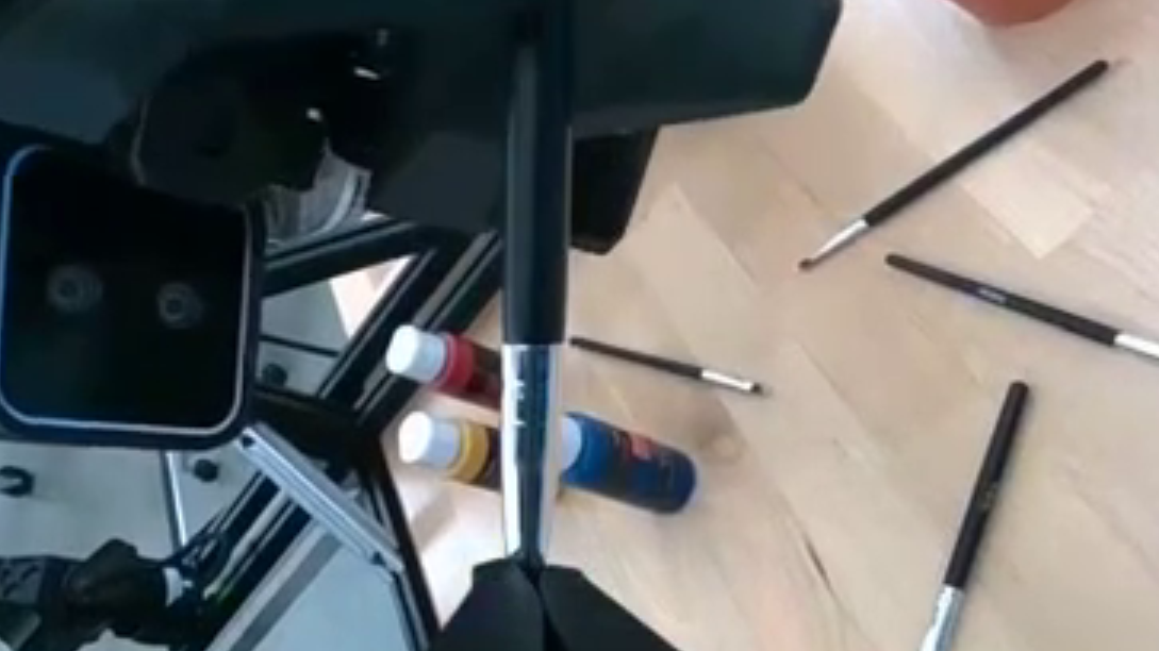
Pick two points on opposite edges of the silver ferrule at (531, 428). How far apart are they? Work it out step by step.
Physical size ~ 2.2 cm
Edges: (531, 346), (531, 560)
Size in pixels = 560 - 346 = 214 px
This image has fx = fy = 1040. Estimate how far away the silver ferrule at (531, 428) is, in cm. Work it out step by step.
Depth = focal length * physical size / size in pixels = 1040 * 2.2 / 214 = 10.7 cm
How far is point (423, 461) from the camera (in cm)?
53.5
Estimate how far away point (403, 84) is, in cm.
15.3
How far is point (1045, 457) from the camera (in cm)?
38.3
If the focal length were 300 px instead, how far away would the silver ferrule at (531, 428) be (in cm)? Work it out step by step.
Depth = focal length * physical size / size in pixels = 300 * 2.2 / 214 = 3.1 cm
